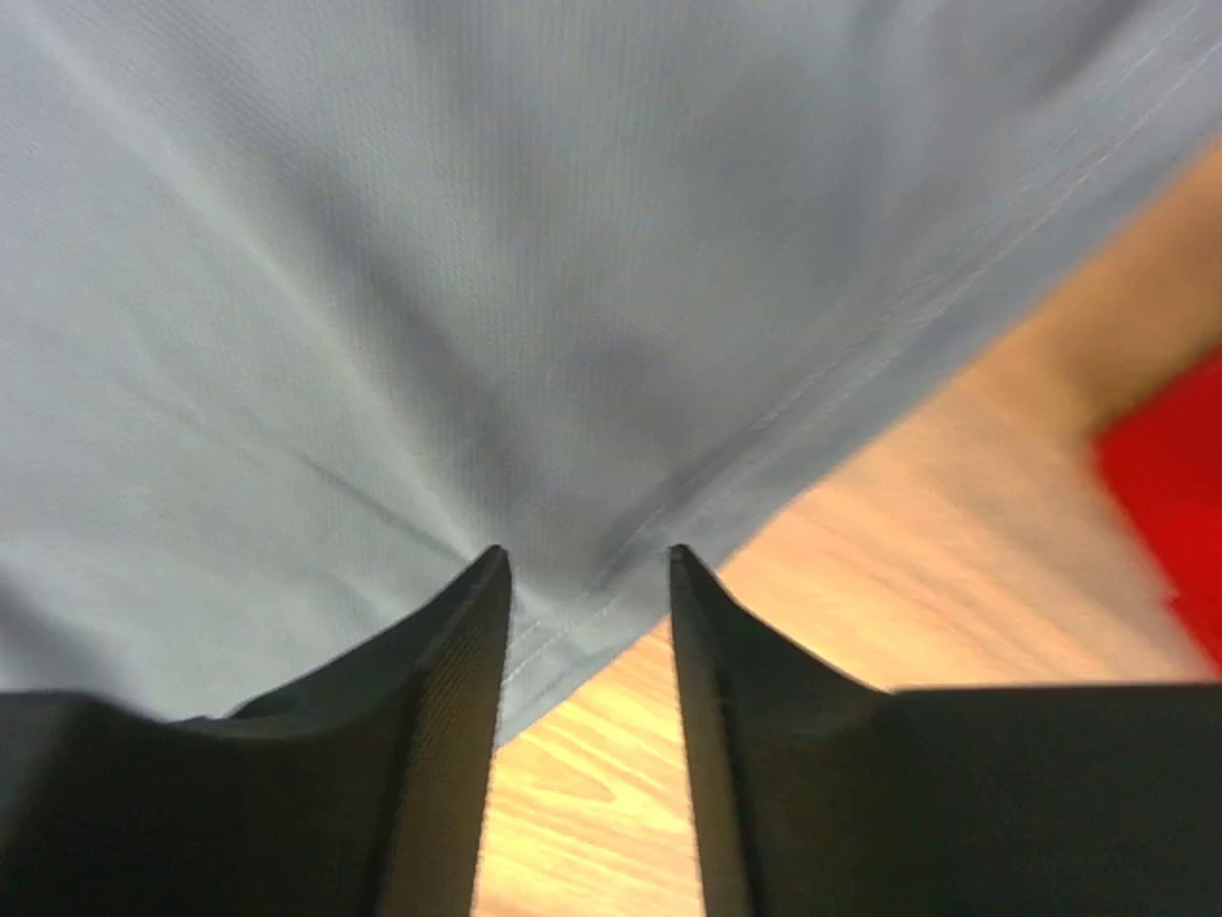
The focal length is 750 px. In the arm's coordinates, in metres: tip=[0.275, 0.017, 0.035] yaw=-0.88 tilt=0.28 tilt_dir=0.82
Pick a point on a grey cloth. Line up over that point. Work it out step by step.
Grey cloth: at (478, 249)
Where the gripper would land: (592, 488)
Error right in the image ≈ -0.019 m
Error up in the image ≈ 0.055 m
Image right, in the arm's axes = (cos(yaw), sin(yaw)) = (cos(-0.88), sin(-0.88)) = (0.637, -0.771)
Image up, in the arm's axes = (-sin(yaw), cos(yaw)) = (0.771, 0.637)
Move = error right × image right + error up × image up = -0.019 × (0.637, -0.771) + 0.055 × (0.771, 0.637) = (0.030, 0.050) m
Target = tip + move = (0.275, 0.017) + (0.030, 0.050) = (0.305, 0.067) m
Length of the move = √(0.030² + 0.050²) = 0.058 m
Lined up to begin with (within 0.02 m)? 0.058 ≥ 0.02, so no
